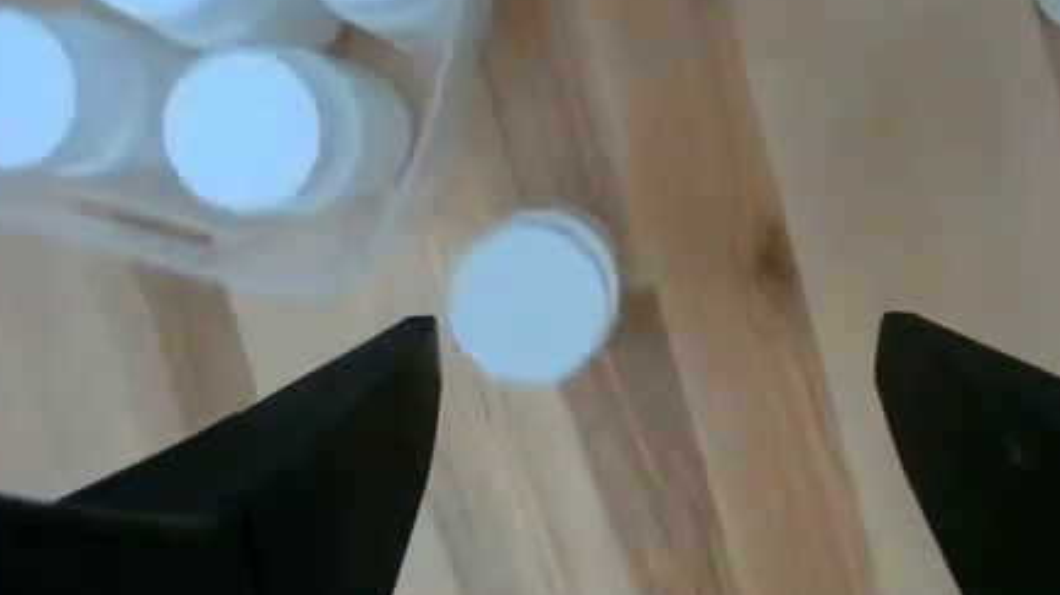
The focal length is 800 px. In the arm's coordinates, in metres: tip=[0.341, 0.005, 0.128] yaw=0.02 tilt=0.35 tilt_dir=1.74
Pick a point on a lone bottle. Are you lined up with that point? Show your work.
Lone bottle: at (534, 290)
Spot straight below the gripper: (654, 275)
Gap right in the image ~ -0.027 m
Gap up in the image ~ 0.003 m
Image right, in the arm's axes = (cos(yaw), sin(yaw)) = (cos(0.02), sin(0.02)) = (1.000, 0.020)
Image up, in the arm's axes = (-sin(yaw), cos(yaw)) = (-0.020, 1.000)
Move = gap right * image right + gap up * image up = -0.027 * (1.000, 0.020) + 0.003 * (-0.020, 1.000) = (-0.027, 0.002) m
New position = tip + move = (0.341, 0.005) + (-0.027, 0.002) = (0.314, 0.007) m
Distance to move = sqrt((-0.027)**2 + 0.002**2) = 0.027 m
Lined up (within 0.02 m)? 0.027 >= 0.02, so no
